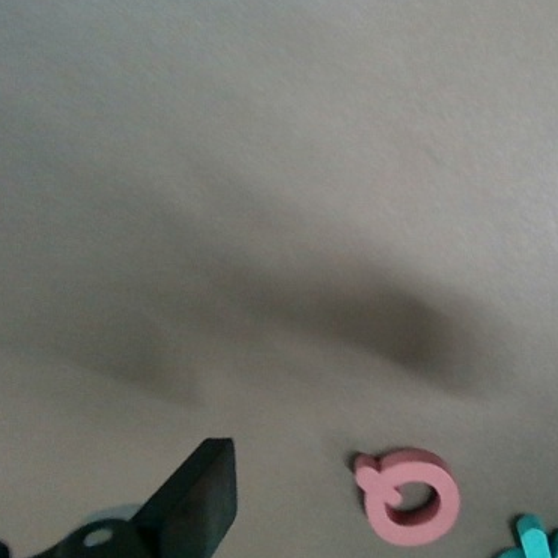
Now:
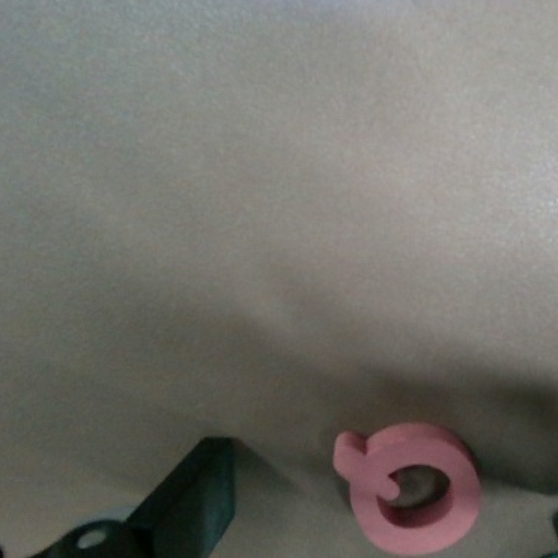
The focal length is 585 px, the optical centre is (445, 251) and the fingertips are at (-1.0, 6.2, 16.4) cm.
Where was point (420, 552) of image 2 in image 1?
[412, 544]
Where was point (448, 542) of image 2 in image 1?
[434, 537]
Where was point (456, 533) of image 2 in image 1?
[440, 531]
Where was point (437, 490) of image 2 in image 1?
[427, 499]
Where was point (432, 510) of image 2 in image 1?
[423, 514]
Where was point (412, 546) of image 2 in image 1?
[407, 539]
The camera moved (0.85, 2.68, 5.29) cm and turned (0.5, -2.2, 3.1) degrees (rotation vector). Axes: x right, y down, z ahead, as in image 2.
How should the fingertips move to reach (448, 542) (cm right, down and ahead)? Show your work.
In image 1: (434, 537)
Lens distortion: small
With the camera's turn undone = (434, 537) rotated by (-0.5, 2.2, -3.1) degrees = (472, 543)
Shift in x = 472 - 448 = 24 px
Pixels from centre = 472 - 445 = 27 px
Depth = (focal length * move right - pixels from centre * move ahead) / shift = (585 * 0.85 - 27 * 5.29) / 24 = (497.25 - 142.83) / 24 = 354.42 / 24 = 14.8 cm
Right of the camera = (x - centre x) * depth / focal length = (448 - 445) * 14.8 / 585 = 0.1 cm
Down from the camera = (y - centre y) * depth / focal length = (542 - 251) * 14.8 / 585 = 7.4 cm
From the fingertips = (right, down, depth) - fingertips = (0.1, 7.4, 14.8) - (-1.0, 6.2, 16.4) = (1.1, 1.2, -1.6) cm
Between the fingers? maybe
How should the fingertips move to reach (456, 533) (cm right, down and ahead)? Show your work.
In image 1: (440, 531)
Lens distortion: small
With the camera's turn undone = (440, 531) rotated by (-0.5, 2.2, -3.1) degrees = (478, 537)
Shift in x = 478 - 456 = 22 px
Pixels from centre = 478 - 445 = 33 px
Depth = (focal length * move right - pixels from centre * move ahead) / shift = (585 * 0.85 - 33 * 5.29) / 22 = (497.25 - 174.57) / 22 = 322.68 / 22 = 14.7 cm
Right of the camera = (x - centre x) * depth / focal length = (456 - 445) * 14.7 / 585 = 0.3 cm
Down from the camera = (y - centre y) * depth / focal length = (533 - 251) * 14.7 / 585 = 7.1 cm
From the fingertips = (right, down, depth) - fingertips = (0.3, 7.1, 14.7) - (-1.0, 6.2, 16.4) = (1.3, 0.9, -1.7) cm
Between the fingers? yes
